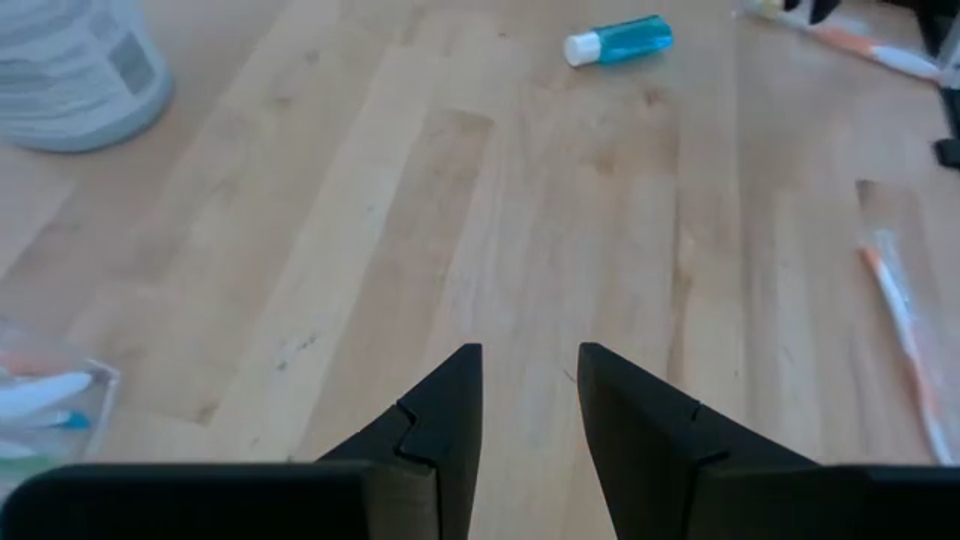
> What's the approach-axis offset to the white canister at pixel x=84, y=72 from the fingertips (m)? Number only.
0.188
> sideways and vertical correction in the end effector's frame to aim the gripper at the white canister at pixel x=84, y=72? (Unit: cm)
left 23.0 and up 6.9
